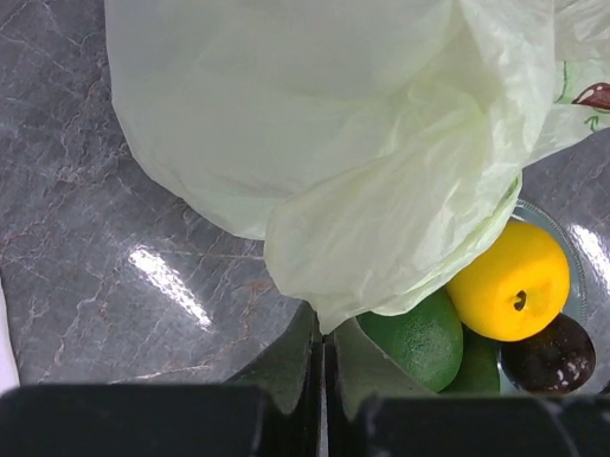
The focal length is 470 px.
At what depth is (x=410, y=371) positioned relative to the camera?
0.910 feet

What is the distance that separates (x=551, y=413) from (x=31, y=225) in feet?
0.977

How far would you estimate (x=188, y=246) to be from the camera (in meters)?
0.296

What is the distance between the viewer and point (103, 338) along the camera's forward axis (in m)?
0.294

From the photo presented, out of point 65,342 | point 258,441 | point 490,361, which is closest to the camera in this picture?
point 258,441

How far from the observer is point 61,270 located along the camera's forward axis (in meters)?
0.281

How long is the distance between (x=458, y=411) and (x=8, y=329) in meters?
0.313

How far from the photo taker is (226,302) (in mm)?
308

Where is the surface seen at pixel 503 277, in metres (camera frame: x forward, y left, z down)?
(0.271, -0.120, 0.030)

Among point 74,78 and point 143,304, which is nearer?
point 74,78

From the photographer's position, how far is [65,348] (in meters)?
0.289

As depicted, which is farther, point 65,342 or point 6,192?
point 65,342

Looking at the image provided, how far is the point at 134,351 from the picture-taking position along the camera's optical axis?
300mm

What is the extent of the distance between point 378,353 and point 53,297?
0.250 m

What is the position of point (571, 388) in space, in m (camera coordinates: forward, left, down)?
(0.308, -0.186, 0.112)

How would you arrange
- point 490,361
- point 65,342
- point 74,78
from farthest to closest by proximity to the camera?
point 490,361, point 65,342, point 74,78

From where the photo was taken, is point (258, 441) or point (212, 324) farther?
point (212, 324)

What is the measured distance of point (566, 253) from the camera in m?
0.357

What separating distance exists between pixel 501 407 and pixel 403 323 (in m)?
0.248

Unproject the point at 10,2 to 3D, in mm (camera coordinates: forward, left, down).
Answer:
(251, 153, -117)

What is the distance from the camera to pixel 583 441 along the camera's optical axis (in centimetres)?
3.0

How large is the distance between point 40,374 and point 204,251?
0.408 feet

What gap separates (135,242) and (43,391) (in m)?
0.267
